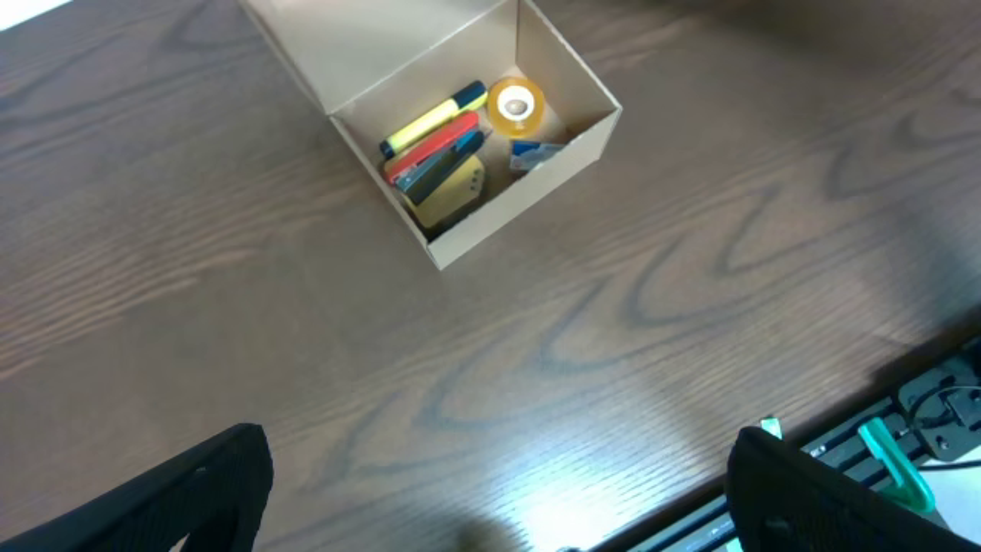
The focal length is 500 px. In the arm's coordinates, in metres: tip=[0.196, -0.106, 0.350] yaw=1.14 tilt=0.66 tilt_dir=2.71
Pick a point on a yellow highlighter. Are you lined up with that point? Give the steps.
Yellow highlighter: at (468, 100)
Going straight down, the gripper lands at: (492, 397)
Offset right in the picture ≈ -0.025 m
Offset up in the picture ≈ 0.275 m
Picture right, in the arm's axes = (cos(yaw), sin(yaw)) = (cos(1.14), sin(1.14)) = (0.418, 0.909)
Picture up, in the arm's axes = (-sin(yaw), cos(yaw)) = (-0.909, 0.418)
Move = offset right × picture right + offset up × picture up = -0.025 × (0.418, 0.909) + 0.275 × (-0.909, 0.418) = (-0.260, 0.092) m
New position = tip + move = (0.196, -0.106) + (-0.260, 0.092) = (-0.064, -0.014) m
Length of the move = √((-0.260)² + 0.092²) = 0.276 m
Lined up (within 0.02 m)? 0.276 ≥ 0.02, so no
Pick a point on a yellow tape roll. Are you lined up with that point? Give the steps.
Yellow tape roll: at (515, 100)
Going straight down, the gripper lands at: (492, 397)
Offset right in the picture ≈ 0.020 m
Offset up in the picture ≈ 0.282 m
Picture right, in the arm's axes = (cos(yaw), sin(yaw)) = (cos(1.14), sin(1.14)) = (0.418, 0.909)
Picture up, in the arm's axes = (-sin(yaw), cos(yaw)) = (-0.909, 0.418)
Move = offset right × picture right + offset up × picture up = 0.020 × (0.418, 0.909) + 0.282 × (-0.909, 0.418) = (-0.248, 0.136) m
New position = tip + move = (0.196, -0.106) + (-0.248, 0.136) = (-0.052, 0.030) m
Length of the move = √((-0.248)² + 0.136²) = 0.283 m
Lined up (within 0.02 m)? 0.283 ≥ 0.02, so no
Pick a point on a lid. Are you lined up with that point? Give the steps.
Lid: at (345, 40)
Going straight down, the gripper lands at: (492, 397)
Offset right in the picture ≈ -0.125 m
Offset up in the picture ≈ 0.291 m
Picture right, in the arm's axes = (cos(yaw), sin(yaw)) = (cos(1.14), sin(1.14)) = (0.418, 0.909)
Picture up, in the arm's axes = (-sin(yaw), cos(yaw)) = (-0.909, 0.418)
Move = offset right × picture right + offset up × picture up = -0.125 × (0.418, 0.909) + 0.291 × (-0.909, 0.418) = (-0.317, 0.008) m
New position = tip + move = (0.196, -0.106) + (-0.317, 0.008) = (-0.121, -0.098) m
Length of the move = √((-0.317)² + 0.008²) = 0.317 m
Lined up (within 0.02 m)? 0.317 ≥ 0.02, so no
